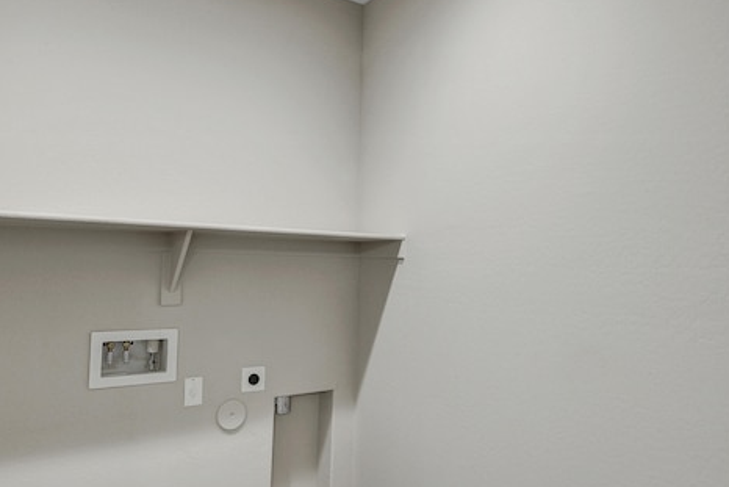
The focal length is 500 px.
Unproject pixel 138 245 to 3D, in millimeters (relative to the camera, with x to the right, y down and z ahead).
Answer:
(-840, 8, 1819)

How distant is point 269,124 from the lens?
213cm

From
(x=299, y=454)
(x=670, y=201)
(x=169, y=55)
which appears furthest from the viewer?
(x=299, y=454)

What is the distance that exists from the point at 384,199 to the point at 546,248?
85cm

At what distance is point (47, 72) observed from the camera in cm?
168

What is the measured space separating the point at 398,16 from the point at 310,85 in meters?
0.48

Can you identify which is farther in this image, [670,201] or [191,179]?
[191,179]

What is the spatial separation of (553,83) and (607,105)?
0.20m

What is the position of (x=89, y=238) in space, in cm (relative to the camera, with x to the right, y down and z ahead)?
(-97, -1, 173)

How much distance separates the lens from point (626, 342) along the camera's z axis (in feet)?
4.30

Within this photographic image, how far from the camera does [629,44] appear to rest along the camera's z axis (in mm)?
1344

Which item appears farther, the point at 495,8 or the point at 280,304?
the point at 280,304

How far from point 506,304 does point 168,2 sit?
5.49 feet

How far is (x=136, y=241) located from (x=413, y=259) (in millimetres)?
1066

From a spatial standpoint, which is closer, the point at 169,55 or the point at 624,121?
the point at 624,121

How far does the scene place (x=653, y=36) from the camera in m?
1.30

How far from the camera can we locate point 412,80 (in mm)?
2082

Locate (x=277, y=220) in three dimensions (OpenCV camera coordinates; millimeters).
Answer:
(-376, -98, 2134)

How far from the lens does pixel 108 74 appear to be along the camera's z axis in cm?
179

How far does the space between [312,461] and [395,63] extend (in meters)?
1.86

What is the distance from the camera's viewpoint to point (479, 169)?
1754 millimetres

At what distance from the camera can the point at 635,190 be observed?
4.29ft

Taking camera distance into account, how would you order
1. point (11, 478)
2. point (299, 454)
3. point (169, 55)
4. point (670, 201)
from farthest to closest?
point (299, 454)
point (169, 55)
point (11, 478)
point (670, 201)
